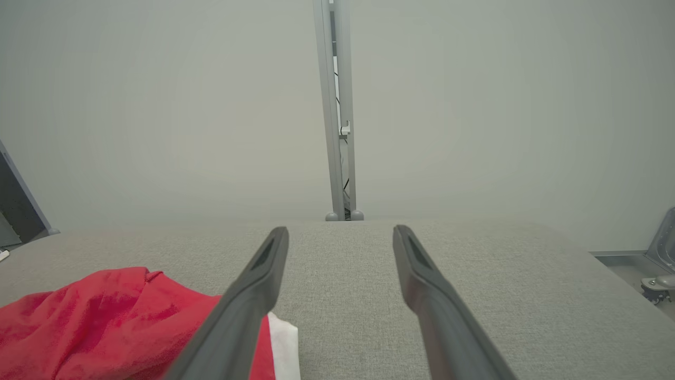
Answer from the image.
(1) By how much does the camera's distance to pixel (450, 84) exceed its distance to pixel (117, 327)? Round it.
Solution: 40cm
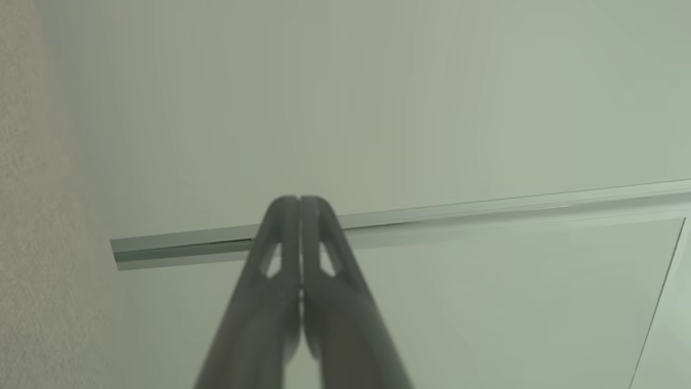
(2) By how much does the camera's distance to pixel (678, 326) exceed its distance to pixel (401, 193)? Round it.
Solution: 23cm
